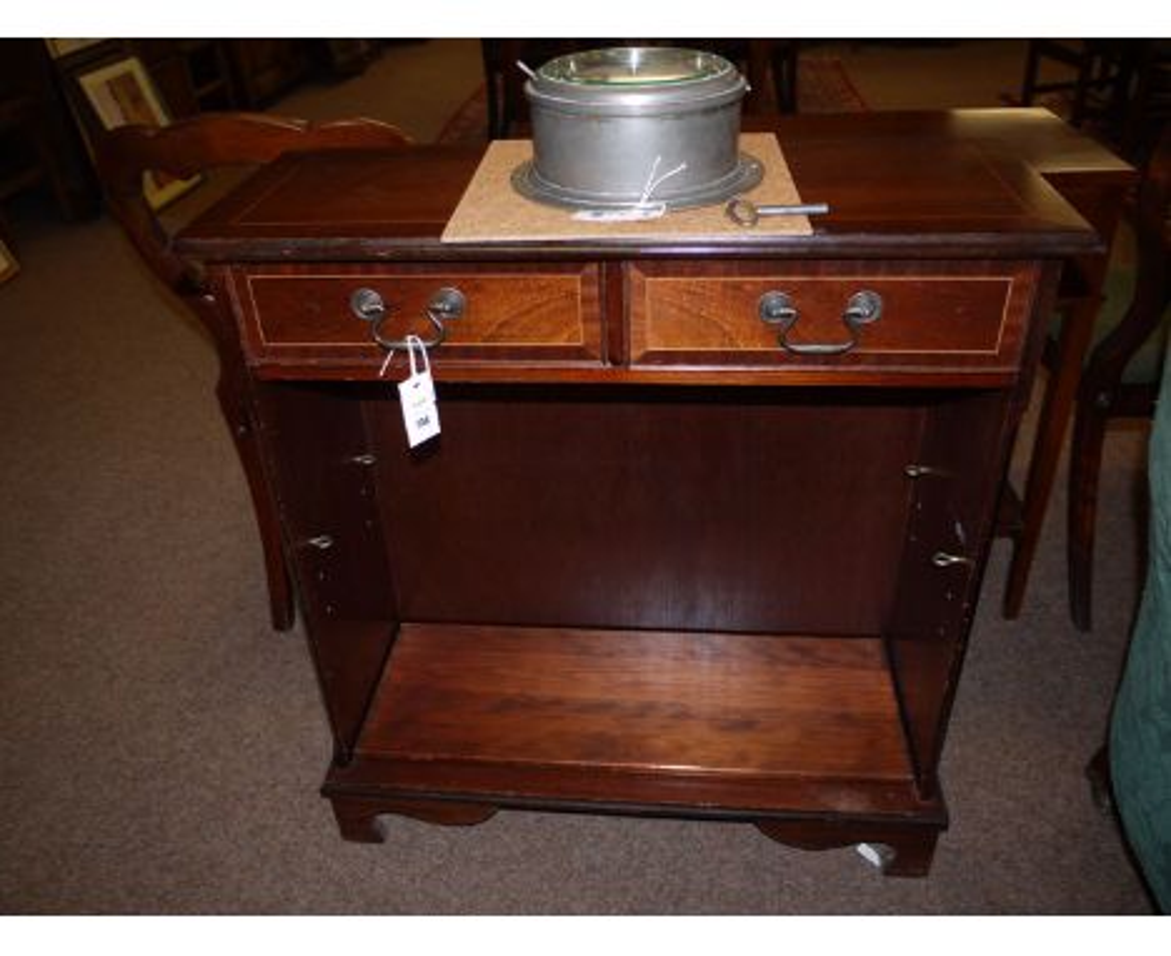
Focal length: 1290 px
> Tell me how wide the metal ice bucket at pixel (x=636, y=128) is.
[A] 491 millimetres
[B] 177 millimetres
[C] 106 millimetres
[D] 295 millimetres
B
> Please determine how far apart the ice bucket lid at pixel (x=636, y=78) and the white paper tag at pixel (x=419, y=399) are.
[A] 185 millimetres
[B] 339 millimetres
B
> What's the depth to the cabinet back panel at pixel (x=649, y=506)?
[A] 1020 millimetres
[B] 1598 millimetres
B
